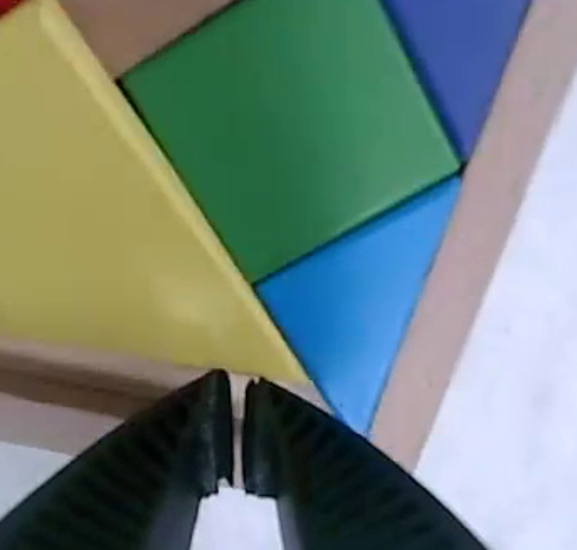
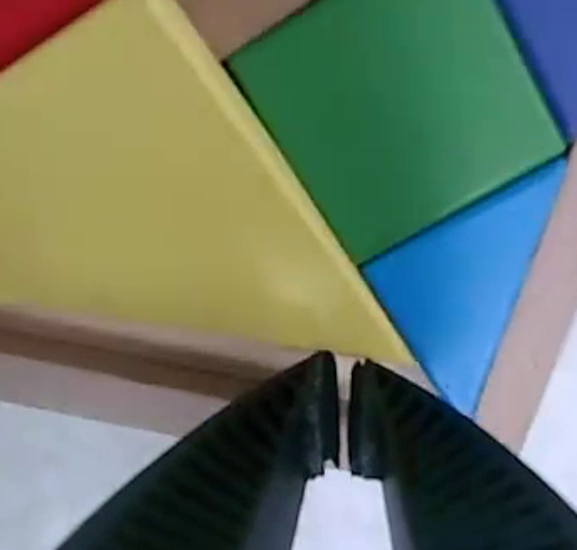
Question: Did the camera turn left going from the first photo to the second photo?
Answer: Yes

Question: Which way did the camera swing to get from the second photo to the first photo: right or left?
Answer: Right

